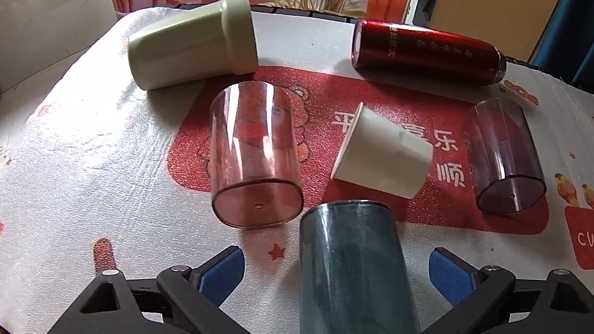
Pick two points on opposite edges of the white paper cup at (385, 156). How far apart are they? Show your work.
Actual size ≈ 5.3 cm
Edges: (373, 189), (398, 125)
Size in pixels = √((398 − 373)² + (189 − 125)²) = 69 px
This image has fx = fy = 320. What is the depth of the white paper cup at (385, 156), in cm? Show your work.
Distance from the camera = focal length × actual size ÷ size in pixels = 320 × 5.3 ÷ 69 = 24.6 cm
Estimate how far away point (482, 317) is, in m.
0.069
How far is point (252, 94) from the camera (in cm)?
22.0
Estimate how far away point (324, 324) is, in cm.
14.7
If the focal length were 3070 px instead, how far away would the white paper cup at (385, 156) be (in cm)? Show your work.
Distance from the camera = focal length × actual size ÷ size in pixels = 3070 × 5.3 ÷ 69 = 235.8 cm
